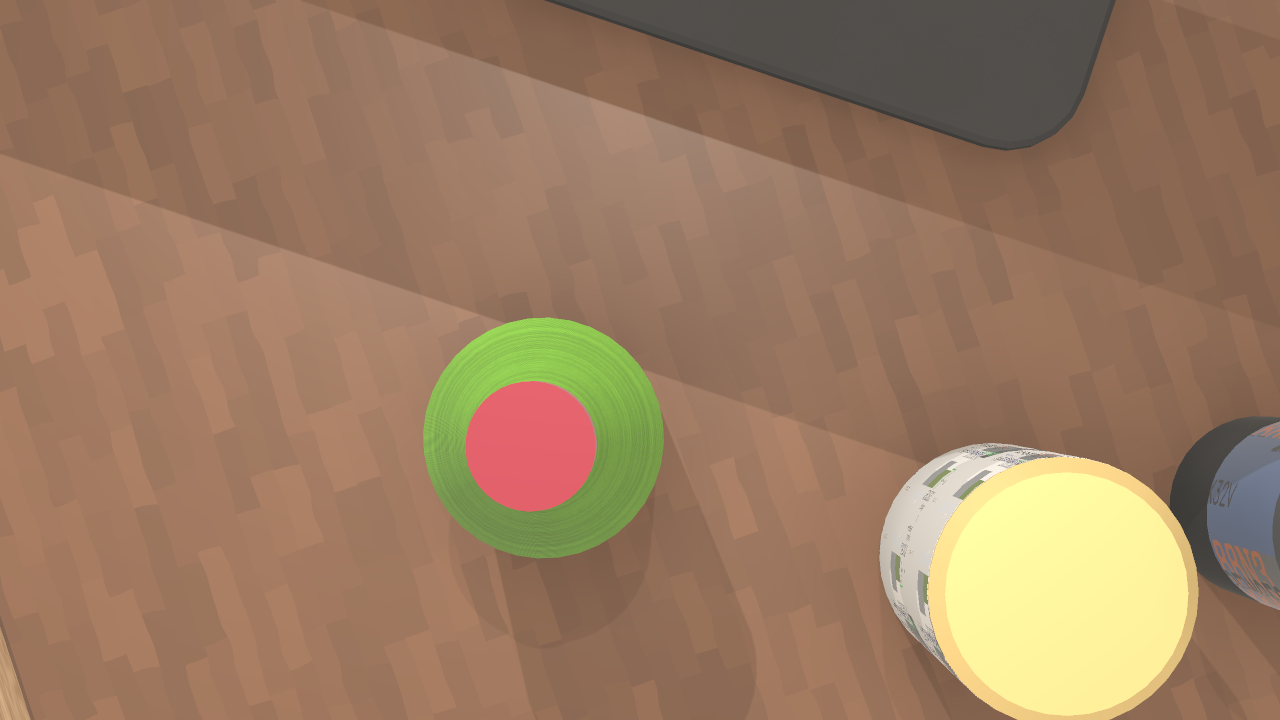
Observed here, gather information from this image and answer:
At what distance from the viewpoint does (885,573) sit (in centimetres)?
58.8

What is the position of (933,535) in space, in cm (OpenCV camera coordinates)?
(8.2, 4.9, 50.9)

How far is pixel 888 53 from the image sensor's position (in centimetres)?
59.7

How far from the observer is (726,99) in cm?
60.7

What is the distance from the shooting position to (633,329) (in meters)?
0.606

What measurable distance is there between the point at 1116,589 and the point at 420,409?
235mm

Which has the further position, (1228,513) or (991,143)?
(991,143)

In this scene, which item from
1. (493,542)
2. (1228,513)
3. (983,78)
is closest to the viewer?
(493,542)

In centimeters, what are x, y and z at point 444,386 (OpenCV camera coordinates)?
(-5.0, 0.7, 47.1)

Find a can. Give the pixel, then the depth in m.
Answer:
(1041, 580), 0.495 m

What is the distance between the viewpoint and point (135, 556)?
60.5 centimetres

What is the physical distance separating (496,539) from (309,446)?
15.4 cm

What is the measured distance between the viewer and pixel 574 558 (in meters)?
0.605

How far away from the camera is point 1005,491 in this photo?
19.51 inches

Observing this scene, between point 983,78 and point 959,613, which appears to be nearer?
point 959,613

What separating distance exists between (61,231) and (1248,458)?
38.6 cm

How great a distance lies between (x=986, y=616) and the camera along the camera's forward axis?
1.625 feet

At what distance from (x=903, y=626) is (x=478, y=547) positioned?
0.143 meters
